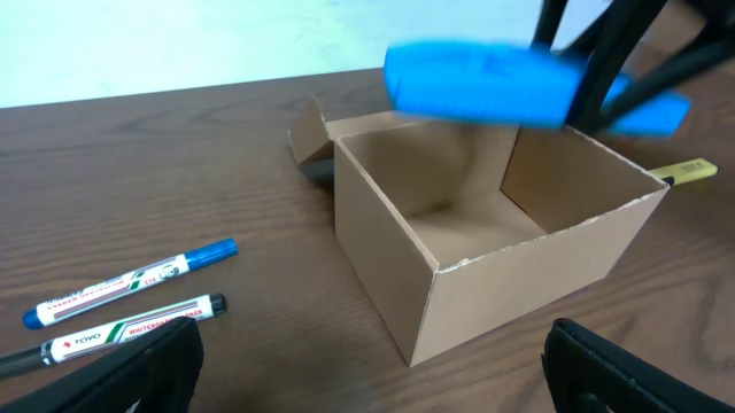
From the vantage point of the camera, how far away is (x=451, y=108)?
16.3 cm

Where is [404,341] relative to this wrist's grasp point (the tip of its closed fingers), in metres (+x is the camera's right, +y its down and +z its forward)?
(0.023, 0.053, 0.145)

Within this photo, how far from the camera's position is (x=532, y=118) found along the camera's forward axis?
17.0 centimetres

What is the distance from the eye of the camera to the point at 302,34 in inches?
22.32

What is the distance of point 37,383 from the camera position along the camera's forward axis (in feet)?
0.729

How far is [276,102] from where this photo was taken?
1.723ft

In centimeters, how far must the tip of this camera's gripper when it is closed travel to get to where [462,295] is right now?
12.5

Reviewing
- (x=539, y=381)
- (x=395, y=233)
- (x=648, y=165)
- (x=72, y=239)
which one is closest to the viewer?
(x=395, y=233)

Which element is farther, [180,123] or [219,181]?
[180,123]

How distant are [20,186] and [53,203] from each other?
0.167ft

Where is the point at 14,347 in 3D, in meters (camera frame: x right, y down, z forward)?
(-0.230, 0.090, 0.239)

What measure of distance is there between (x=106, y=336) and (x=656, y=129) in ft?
1.096

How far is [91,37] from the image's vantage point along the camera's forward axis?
46.6 centimetres

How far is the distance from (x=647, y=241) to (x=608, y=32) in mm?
284

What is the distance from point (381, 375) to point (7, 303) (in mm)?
269

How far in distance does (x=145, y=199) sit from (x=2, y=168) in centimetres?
16.5

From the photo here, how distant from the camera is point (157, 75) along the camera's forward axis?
1.709ft

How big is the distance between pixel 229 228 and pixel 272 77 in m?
0.343

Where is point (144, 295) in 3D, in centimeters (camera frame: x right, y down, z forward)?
(-16.7, 6.5, 27.3)

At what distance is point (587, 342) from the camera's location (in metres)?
0.079

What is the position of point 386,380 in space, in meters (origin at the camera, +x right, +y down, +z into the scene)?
(0.010, 0.110, 0.237)

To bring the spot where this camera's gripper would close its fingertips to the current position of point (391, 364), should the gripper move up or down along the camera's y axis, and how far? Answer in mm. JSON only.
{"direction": "down", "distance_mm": 70}

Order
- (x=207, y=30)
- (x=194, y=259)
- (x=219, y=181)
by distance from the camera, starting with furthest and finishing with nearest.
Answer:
1. (x=207, y=30)
2. (x=219, y=181)
3. (x=194, y=259)

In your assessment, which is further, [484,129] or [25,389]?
[484,129]

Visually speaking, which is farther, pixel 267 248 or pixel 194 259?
pixel 267 248

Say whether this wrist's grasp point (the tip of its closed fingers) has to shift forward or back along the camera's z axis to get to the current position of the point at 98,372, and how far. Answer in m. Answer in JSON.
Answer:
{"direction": "back", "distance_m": 0.030}

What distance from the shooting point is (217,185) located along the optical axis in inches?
14.84
